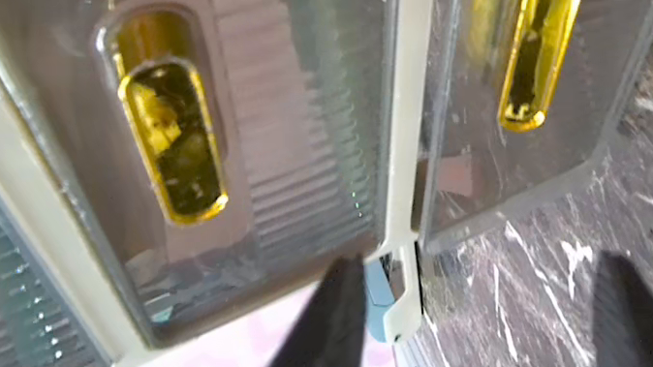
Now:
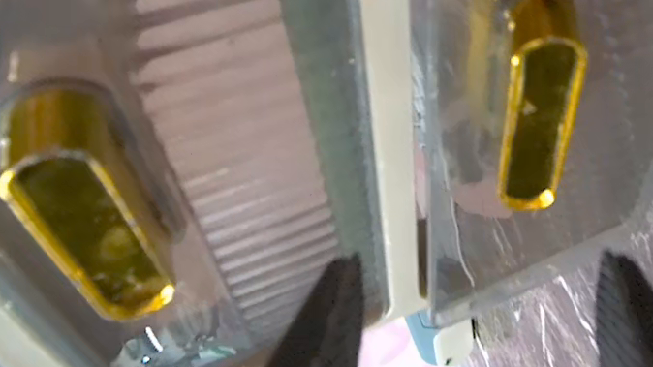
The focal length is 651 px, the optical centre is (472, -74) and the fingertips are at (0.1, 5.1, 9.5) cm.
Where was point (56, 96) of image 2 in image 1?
[157, 17]
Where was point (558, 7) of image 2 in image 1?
out of view
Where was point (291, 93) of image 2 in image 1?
[327, 30]
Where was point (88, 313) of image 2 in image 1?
[151, 223]
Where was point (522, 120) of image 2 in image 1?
[525, 45]
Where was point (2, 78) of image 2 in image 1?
[105, 6]
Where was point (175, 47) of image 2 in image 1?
out of view
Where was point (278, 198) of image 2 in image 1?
[305, 129]
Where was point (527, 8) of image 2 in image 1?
out of view
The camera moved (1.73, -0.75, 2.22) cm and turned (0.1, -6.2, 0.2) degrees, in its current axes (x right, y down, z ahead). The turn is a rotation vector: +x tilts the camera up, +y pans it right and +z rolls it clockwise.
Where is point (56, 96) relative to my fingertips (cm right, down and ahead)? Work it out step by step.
Match in image 1: (157, 17)
Lens distortion: small
With the camera's turn undone = (157, 17) rotated by (-0.1, 6.2, -0.2) degrees = (240, 15)
Parallax in x = 240 - 56 = 184 px
Pixels from centre = 240 - 472 = -232 px
Depth = (focal length * move right - pixels from centre * move ahead) / parallax = (651 * 1.73 - (-232) * 2.22) / 184 = (1126.23 - (-515.04)) / 184 = 1641.27 / 184 = 8.9 cm
Right of the camera = (x - centre x) * depth / focal length = (56 - 472) * 8.9 / 651 = -5.7 cm
Down from the camera = (y - centre y) * depth / focal length = (96 - (-74)) * 8.9 / 651 = 2.3 cm
Offset = (right, down, depth) - fingertips = (-5.7, 2.3, 8.9) - (0.1, 5.1, 9.5) = (-5.8, -2.8, -0.6) cm
Would closing now pinch that exact spot? no
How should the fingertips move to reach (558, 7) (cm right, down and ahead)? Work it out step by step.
Match in image 1: out of view, so can't triangulate
Depth by eye ≈ 10.9 cm
Right of the camera = (x - centre x) * depth / focal length = (558 - 472) * 10.9 / 651 = 1.4 cm
Down from the camera = (y - centre y) * depth / focal length = (7 - (-74)) * 10.9 / 651 = 1.4 cm
Offset = (right, down, depth) - fingertips = (1.4, 1.4, 10.9) - (0.1, 5.1, 9.5) = (1.3, -3.7, 1.4) cm
Would closing now pinch that exact spot? no
